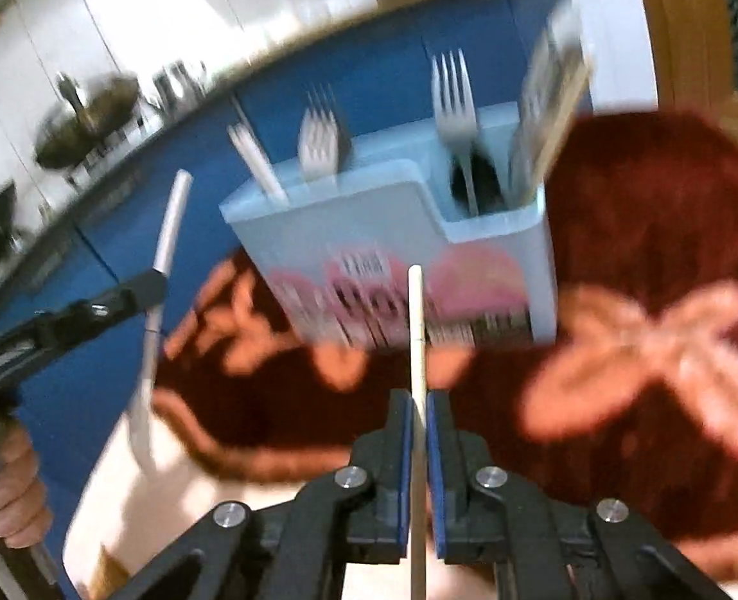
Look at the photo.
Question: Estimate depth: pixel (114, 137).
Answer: 0.732 m from the camera.

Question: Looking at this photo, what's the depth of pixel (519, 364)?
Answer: Depth: 0.194 m.

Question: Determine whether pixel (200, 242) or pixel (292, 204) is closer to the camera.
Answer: The closer one is pixel (292, 204).

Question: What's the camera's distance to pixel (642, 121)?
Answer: Depth: 0.305 m.

